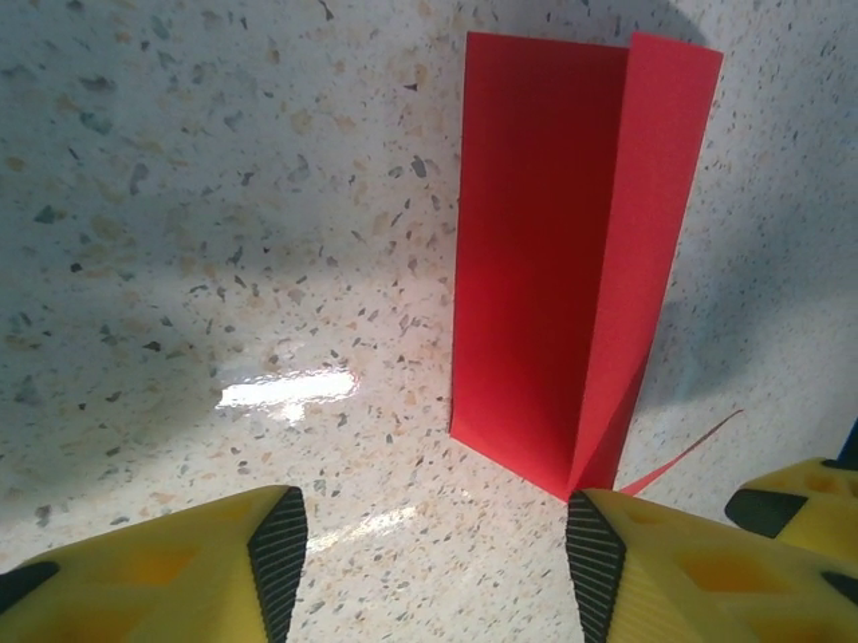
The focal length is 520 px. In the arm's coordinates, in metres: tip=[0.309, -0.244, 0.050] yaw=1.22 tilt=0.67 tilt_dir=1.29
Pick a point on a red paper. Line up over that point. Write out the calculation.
Red paper: at (585, 133)
Where the gripper would land: (331, 411)
Offset right in the image ≈ 0.046 m
Offset up in the image ≈ 0.060 m
Image right, in the arm's axes = (cos(yaw), sin(yaw)) = (cos(1.22), sin(1.22)) = (0.344, 0.939)
Image up, in the arm's axes = (-sin(yaw), cos(yaw)) = (-0.939, 0.344)
Move = offset right × image right + offset up × image up = 0.046 × (0.344, 0.939) + 0.060 × (-0.939, 0.344) = (-0.041, 0.064) m
Target = tip + move = (0.309, -0.244) + (-0.041, 0.064) = (0.268, -0.180) m
Length of the move = √((-0.041)² + 0.064²) = 0.076 m
Lined up before the move (within 0.02 m)? 0.076 ≥ 0.02, so no
